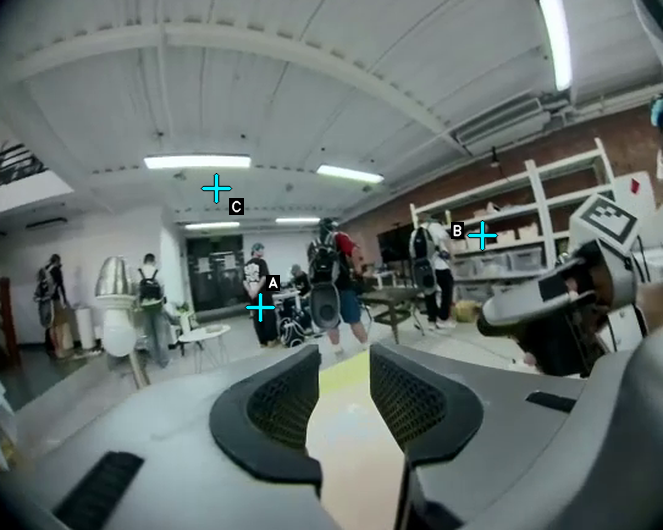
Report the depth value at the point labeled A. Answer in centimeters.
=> Somewhere near 276 cm.
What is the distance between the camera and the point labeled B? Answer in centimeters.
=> Close to 225 cm.
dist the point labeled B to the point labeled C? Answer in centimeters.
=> Best guess: 486 cm.
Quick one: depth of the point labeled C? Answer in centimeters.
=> It's about 325 cm away.
